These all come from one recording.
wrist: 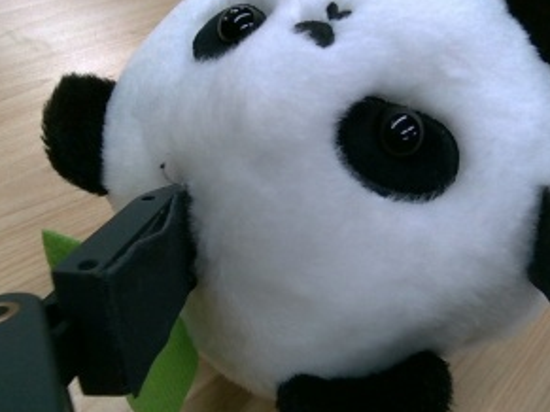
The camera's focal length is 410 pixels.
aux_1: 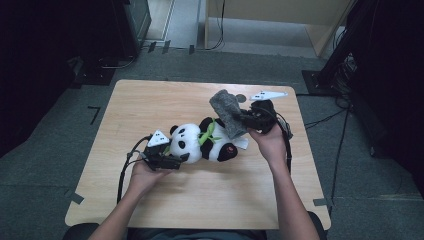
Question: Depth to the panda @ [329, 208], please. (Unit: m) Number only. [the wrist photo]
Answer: 0.078

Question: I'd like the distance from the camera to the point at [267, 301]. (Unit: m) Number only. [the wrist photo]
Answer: 0.085

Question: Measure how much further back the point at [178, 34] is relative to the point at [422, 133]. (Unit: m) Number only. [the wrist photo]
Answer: 0.027

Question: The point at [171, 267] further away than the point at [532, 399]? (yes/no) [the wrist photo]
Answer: no

